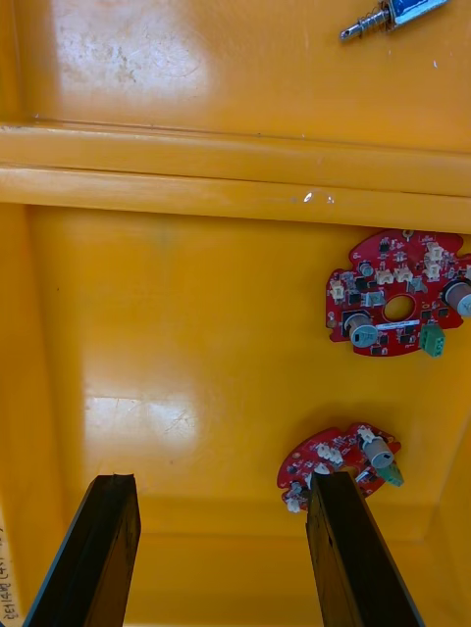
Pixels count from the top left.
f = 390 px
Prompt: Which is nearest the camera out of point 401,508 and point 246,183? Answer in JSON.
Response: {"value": "point 246,183"}

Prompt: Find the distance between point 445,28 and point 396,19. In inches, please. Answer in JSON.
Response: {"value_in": 1.3}

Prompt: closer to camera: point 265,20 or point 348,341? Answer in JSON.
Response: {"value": "point 265,20"}

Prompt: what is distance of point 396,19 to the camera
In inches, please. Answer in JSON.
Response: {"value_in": 7.1}

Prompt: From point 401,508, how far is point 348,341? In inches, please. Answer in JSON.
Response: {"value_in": 6.5}

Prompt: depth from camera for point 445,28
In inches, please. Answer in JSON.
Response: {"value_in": 7.6}

